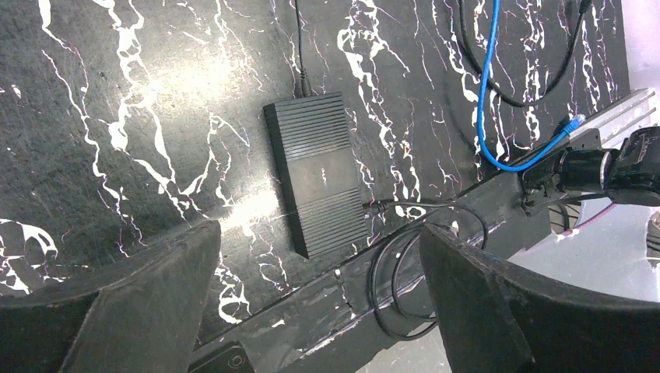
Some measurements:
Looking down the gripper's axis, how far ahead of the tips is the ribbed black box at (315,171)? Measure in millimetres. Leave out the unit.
121
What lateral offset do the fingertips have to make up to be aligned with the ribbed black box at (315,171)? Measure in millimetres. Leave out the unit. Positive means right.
-5
